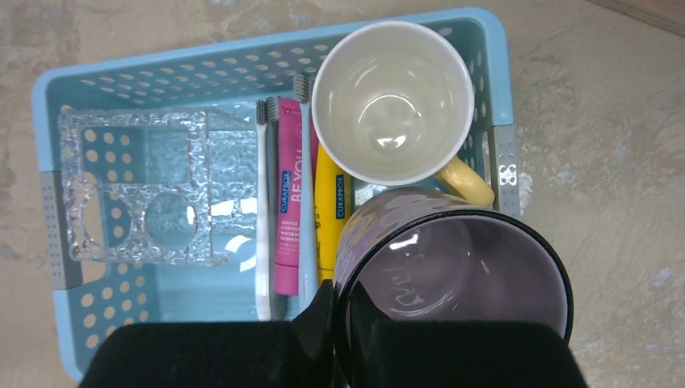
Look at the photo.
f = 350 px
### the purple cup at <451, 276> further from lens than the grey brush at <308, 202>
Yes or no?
No.

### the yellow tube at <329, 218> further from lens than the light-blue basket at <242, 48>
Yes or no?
Yes.

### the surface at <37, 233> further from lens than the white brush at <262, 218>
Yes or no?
Yes.

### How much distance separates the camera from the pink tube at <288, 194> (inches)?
10.4 in.

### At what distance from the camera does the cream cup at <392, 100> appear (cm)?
26.1 cm.

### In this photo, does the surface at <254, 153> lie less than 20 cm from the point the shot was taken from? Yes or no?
No.

